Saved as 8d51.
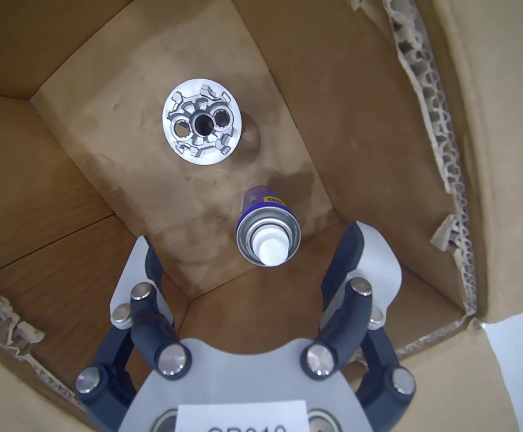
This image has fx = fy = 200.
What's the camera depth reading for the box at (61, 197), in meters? 0.171 metres
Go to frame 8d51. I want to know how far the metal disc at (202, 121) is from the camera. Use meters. 0.144 metres
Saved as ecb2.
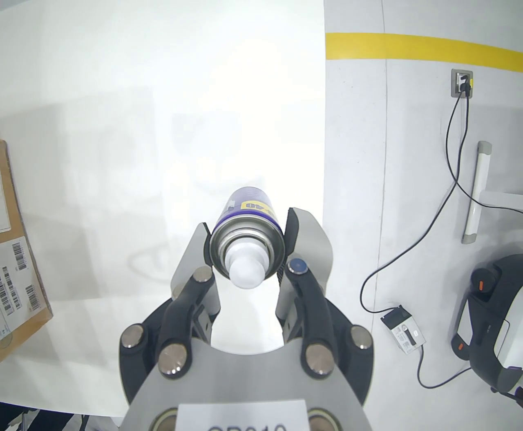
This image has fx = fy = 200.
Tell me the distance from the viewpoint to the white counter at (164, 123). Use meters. 0.194 metres
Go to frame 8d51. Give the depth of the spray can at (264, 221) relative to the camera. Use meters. 0.121 metres
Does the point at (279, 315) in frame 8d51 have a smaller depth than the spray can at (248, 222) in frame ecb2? no
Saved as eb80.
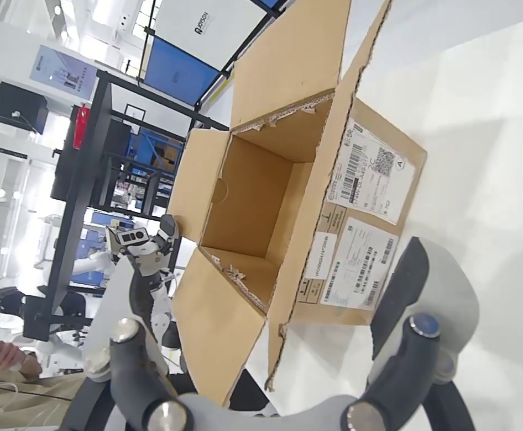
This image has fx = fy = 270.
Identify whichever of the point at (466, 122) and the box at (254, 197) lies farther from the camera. the box at (254, 197)
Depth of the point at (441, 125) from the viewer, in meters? 0.313 metres
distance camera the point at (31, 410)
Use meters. 0.699 metres
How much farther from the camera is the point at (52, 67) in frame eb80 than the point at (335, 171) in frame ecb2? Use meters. 2.606 metres
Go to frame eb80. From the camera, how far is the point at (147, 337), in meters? 0.084 metres
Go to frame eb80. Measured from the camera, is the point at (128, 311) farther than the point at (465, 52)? no
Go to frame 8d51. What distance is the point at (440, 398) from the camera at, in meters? 0.090 metres
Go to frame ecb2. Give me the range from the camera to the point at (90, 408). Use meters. 0.303 metres
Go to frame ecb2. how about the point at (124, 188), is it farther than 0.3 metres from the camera no
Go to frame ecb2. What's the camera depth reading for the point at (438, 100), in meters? 0.780 metres
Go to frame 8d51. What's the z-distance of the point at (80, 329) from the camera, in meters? 0.137 metres
